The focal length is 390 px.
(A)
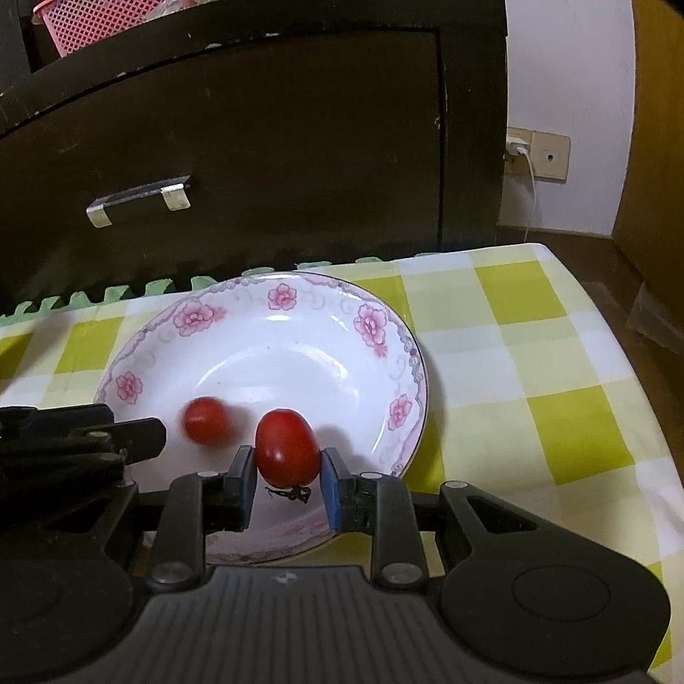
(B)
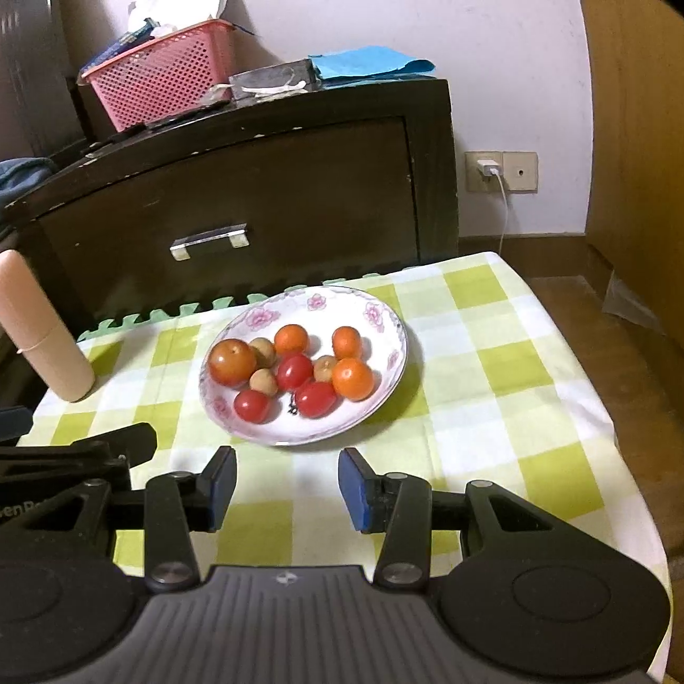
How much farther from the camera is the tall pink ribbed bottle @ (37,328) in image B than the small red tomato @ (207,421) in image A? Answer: 6 inches
